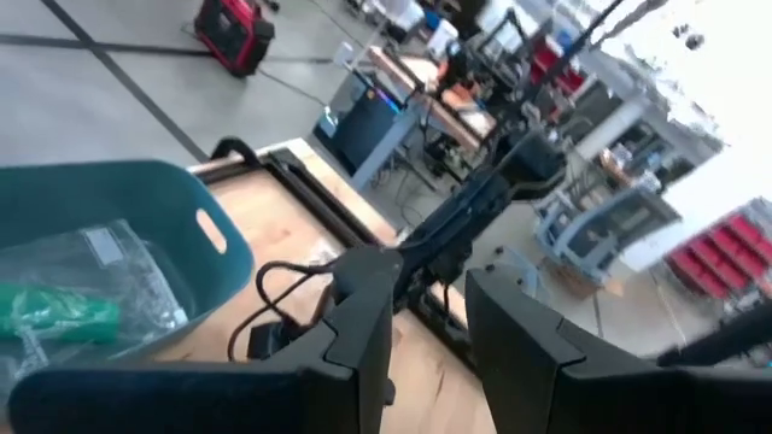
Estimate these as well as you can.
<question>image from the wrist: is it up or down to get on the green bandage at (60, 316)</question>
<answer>down</answer>
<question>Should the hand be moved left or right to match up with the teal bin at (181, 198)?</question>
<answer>left</answer>
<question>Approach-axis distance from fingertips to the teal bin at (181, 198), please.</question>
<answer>35 centimeters</answer>
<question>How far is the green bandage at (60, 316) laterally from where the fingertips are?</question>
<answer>left by 32 centimeters</answer>
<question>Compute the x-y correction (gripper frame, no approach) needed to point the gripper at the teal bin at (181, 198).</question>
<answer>left by 26 centimeters; down by 8 centimeters</answer>
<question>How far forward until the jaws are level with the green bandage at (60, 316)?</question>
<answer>21 centimeters</answer>
